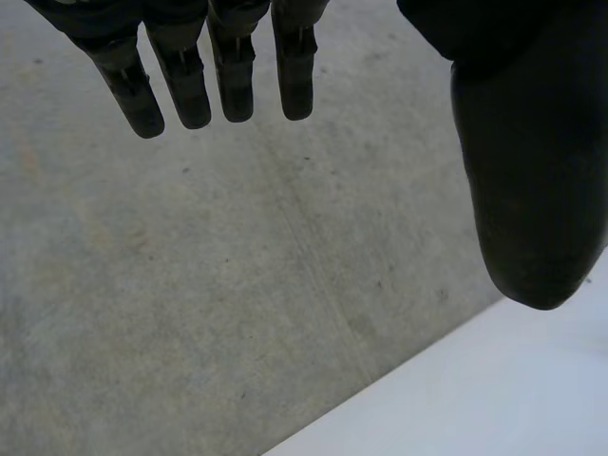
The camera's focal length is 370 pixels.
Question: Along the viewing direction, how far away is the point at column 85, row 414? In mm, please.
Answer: Roughly 563 mm.

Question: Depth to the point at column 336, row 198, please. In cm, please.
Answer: Maybe 70.9 cm.

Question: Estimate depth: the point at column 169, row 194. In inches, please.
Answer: Its depth is about 24.9 in.

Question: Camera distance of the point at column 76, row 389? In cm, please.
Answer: About 56.3 cm from the camera.

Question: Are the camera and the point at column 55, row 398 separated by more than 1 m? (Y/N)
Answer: N.

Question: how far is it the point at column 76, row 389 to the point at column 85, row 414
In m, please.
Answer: Somewhere around 0.040 m.

